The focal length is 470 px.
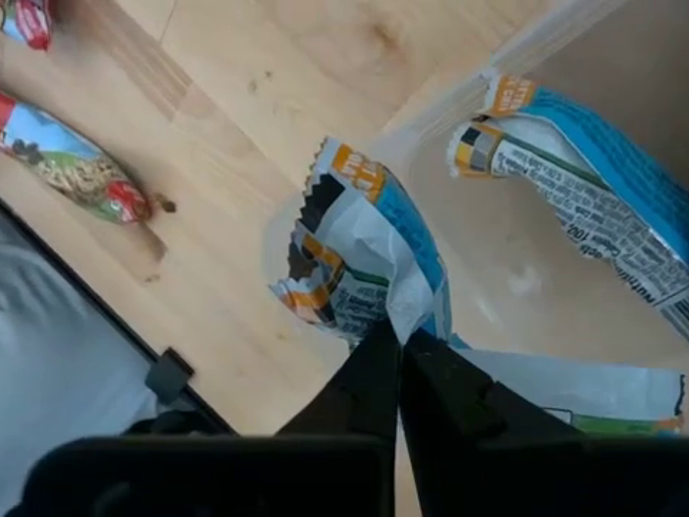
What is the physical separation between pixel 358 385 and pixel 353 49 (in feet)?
0.436

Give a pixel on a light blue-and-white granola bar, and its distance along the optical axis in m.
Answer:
(356,259), 0.104 m

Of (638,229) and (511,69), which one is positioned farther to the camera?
(511,69)

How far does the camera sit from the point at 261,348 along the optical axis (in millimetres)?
271

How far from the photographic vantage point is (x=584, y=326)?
17.6cm

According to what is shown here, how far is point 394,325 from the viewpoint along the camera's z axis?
96 mm

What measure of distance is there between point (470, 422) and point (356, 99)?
139 mm

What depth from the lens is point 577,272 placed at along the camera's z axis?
0.167m

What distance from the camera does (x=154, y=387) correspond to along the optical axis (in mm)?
320

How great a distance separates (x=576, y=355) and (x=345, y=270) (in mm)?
127

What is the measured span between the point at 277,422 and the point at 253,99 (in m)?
0.202

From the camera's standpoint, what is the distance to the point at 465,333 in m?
0.203

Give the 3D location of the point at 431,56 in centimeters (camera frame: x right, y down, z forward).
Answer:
(2.9, -6.8, 15.5)

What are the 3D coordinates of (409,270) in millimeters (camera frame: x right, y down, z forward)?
(14, 3, 100)

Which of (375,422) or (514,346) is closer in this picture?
(375,422)

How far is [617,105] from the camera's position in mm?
138

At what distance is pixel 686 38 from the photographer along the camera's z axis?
12.4cm

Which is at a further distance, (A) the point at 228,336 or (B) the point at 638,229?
(A) the point at 228,336
